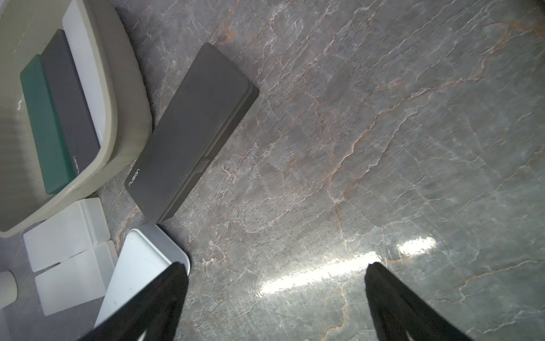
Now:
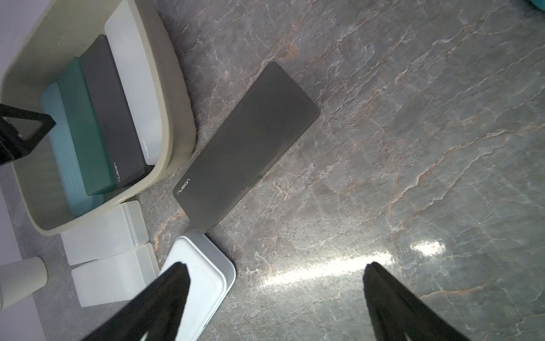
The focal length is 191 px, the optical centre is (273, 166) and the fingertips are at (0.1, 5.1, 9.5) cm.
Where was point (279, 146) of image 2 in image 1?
[218, 124]
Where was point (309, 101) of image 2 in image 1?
[247, 79]
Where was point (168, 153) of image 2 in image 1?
[112, 135]
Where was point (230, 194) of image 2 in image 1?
[176, 180]
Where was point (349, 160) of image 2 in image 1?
[289, 135]
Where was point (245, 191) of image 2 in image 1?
[192, 175]
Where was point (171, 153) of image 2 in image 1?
[115, 135]
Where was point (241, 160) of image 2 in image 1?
[184, 143]
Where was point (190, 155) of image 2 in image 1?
[144, 144]
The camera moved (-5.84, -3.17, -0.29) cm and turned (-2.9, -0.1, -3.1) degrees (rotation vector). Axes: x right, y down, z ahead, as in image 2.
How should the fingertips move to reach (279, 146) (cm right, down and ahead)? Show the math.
Same point in image 1: (218, 124)
Lens distortion: small
Without the rotation = (218, 124) rotated by (2.9, 0.1, 3.1) degrees = (220, 111)
Shift in x = 220 - 279 = -59 px
Pixels from centre = 220 - 273 = -53 px
Depth = (focal length · move right - pixels from centre · move ahead) / shift = (191 · (-5.84) - (-53) · (-0.29)) / (-59) = (-1115.44 - 15.37) / (-59) = -1130.81 / (-59) = 19.2 cm
Right of the camera = (x - centre x) · depth / focal length = (279 - 273) · 19.2 / 191 = 0.6 cm
Down from the camera = (y - centre y) · depth / focal length = (146 - 166) · 19.2 / 191 = -2.0 cm
Offset = (right, down, depth) - fingertips = (0.6, -2.0, 19.2) - (0.1, 5.1, 9.5) = (0.5, -7.1, 9.7) cm
Between the fingers? no
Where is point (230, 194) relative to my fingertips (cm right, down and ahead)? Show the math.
Same point in image 1: (176, 180)
Lens distortion: small
Without the rotation = (176, 180) rotated by (2.9, 0.1, 3.1) degrees = (176, 165)
Shift in x = 176 - 230 = -54 px
Pixels from centre = 176 - 273 = -97 px
Depth = (focal length · move right - pixels from centre · move ahead) / shift = (191 · (-5.84) - (-97) · (-0.29)) / (-54) = (-1115.44 - 28.13) / (-54) = -1143.57 / (-54) = 21.2 cm
Right of the camera ≈ -4.8 cm
Down from the camera ≈ 2.9 cm
Offset = (right, down, depth) - fingertips = (-4.8, 2.9, 21.2) - (0.1, 5.1, 9.5) = (-4.9, -2.2, 11.7) cm
Between the fingers? no
